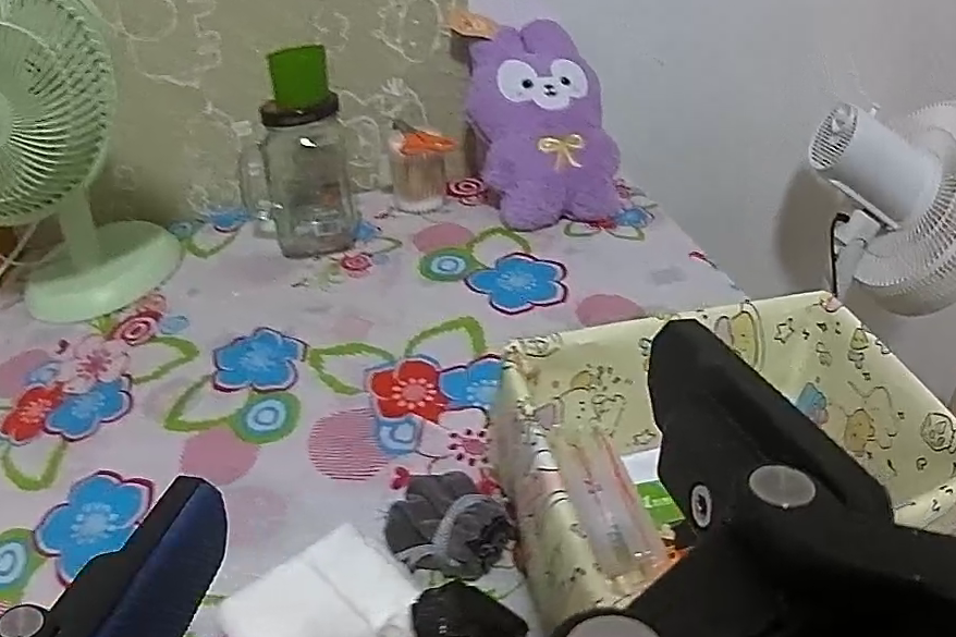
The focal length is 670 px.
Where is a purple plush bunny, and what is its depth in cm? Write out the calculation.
Pixel: (531, 94)
Opposite edges: (487, 141), (600, 112)
Span in pixels = √((600 − 487)² + (141 − 112)²) = 117 px
Real span ≈ 11.7 cm
Distance = focal length × real span ÷ span in pixels = 670 × 11.7 ÷ 117 = 67.0 cm
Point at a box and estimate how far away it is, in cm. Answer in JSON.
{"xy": [804, 344], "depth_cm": 35.6}
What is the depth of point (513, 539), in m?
0.315
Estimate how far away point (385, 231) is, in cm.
64.8
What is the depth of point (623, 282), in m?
0.552
